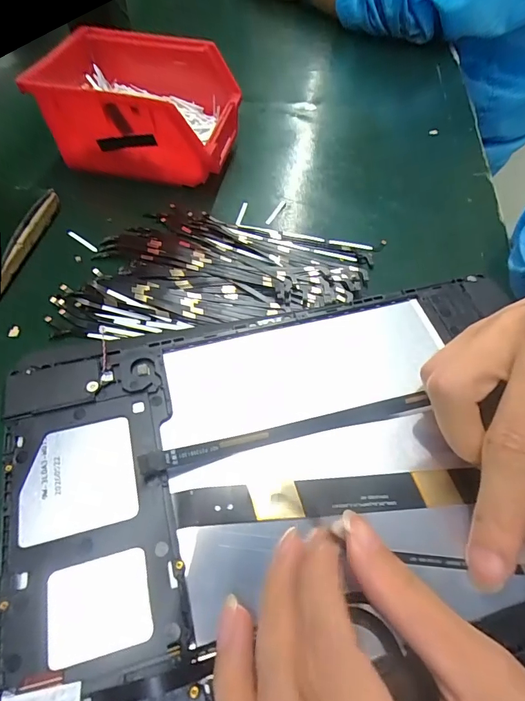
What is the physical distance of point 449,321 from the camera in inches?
7.98

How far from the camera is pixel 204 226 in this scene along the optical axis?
0.314m

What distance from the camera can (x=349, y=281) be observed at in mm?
283

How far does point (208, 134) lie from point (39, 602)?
338 millimetres

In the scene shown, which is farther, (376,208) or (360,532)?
(376,208)

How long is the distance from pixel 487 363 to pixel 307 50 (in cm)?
49.8

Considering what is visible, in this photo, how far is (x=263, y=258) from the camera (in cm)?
29.8

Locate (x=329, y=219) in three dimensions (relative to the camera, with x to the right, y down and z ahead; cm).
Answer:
(5.3, -10.3, 32.6)

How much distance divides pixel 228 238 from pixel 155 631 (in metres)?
0.247

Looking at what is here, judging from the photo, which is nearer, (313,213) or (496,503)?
(496,503)

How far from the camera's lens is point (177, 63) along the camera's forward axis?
0.334 metres

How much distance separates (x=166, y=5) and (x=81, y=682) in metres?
0.680

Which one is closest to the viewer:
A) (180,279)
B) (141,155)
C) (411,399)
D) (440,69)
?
(411,399)

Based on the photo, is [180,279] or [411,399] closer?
[411,399]

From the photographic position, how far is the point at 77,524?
14.9cm

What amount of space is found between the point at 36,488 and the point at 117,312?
0.439ft

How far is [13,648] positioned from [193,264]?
220mm

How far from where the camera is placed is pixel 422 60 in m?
0.510

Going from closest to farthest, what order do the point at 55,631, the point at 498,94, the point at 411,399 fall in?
1. the point at 55,631
2. the point at 411,399
3. the point at 498,94

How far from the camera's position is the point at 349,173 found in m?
0.363

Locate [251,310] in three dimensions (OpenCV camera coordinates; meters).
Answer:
(-0.007, -0.026, 0.268)

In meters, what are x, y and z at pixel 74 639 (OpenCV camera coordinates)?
(-0.060, 0.092, 0.131)

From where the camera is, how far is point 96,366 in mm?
180
